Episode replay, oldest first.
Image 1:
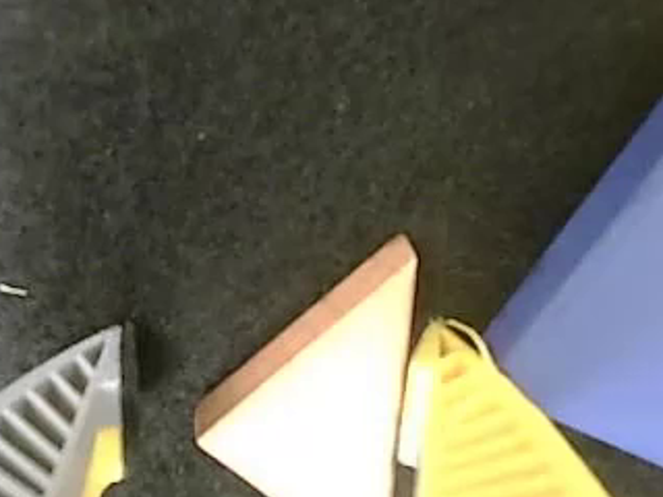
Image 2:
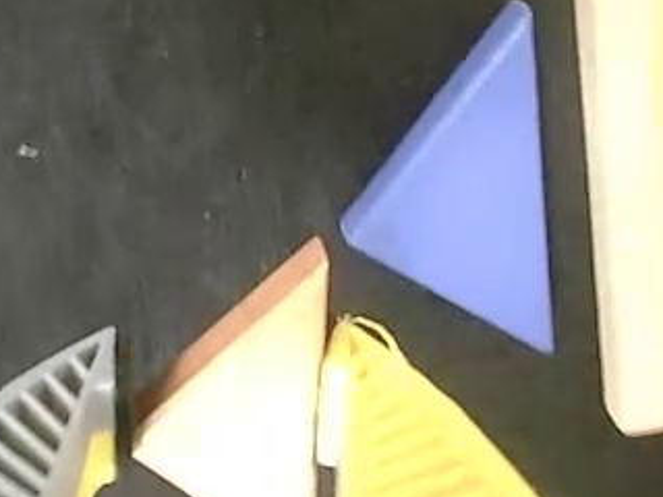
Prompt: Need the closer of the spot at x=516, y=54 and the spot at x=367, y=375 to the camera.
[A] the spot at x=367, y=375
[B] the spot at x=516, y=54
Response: [A]

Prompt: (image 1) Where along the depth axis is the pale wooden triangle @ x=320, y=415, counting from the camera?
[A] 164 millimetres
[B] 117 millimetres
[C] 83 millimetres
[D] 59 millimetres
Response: [B]

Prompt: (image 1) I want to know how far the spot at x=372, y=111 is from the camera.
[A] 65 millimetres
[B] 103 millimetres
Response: [B]

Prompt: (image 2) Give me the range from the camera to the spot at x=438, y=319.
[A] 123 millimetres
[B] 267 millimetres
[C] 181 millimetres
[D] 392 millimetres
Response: [C]

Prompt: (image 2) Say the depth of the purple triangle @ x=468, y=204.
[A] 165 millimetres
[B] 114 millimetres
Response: [A]

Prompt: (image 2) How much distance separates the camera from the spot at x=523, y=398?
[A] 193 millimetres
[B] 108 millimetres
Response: [A]

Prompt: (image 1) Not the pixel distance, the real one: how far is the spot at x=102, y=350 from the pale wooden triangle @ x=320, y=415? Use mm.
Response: 28 millimetres

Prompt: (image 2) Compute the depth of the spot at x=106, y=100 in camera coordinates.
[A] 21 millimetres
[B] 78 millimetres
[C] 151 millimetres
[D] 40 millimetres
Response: [C]

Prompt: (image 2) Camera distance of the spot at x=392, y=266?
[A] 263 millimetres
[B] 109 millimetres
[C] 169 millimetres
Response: [C]

